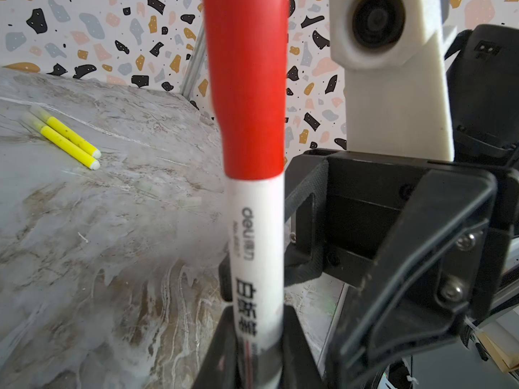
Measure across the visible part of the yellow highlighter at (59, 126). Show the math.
True size ≈ 13.7 cm
Edge pixels: (32, 106), (99, 156)
Size in pixels = √((99 - 32)² + (156 - 106)²) = 84 px
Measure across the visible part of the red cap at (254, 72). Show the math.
True size ≈ 1.5 cm
Edge pixels: (210, 76), (286, 70)
Size in pixels = √((286 - 210)² + (76 - 70)²) = 76 px
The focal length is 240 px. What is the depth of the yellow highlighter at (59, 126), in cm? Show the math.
Distance = focal length × true size / size in pixels = 240 × 13.7 / 84 = 39.1 cm
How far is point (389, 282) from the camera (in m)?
0.07
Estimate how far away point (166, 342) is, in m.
0.25
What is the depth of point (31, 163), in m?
0.33
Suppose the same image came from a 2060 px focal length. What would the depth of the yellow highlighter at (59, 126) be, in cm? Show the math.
Distance = focal length × true size / size in pixels = 2060 × 13.7 / 84 = 336.0 cm
